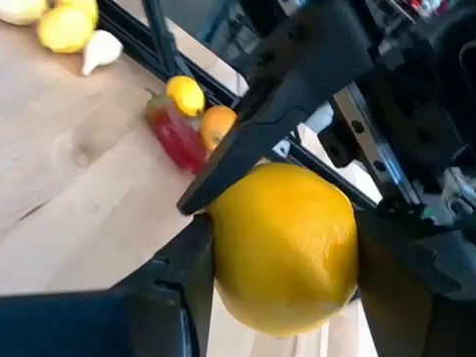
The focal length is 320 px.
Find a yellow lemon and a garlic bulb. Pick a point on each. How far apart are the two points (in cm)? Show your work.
Yellow lemon: pixel (65, 28), depth ≈ 38.5 cm
Garlic bulb: pixel (103, 49), depth ≈ 41.2 cm
Offset across the image ≈ 3.7 cm
Depth offset = 41.2 - 38.5 = 2.7 cm
Straight-line distance = √(offset across the image² + depth offset²) = √(3.7² + 2.7²) = 4.6 cm
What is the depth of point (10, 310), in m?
0.035
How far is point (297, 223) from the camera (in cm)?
8.8
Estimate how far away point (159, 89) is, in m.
0.479
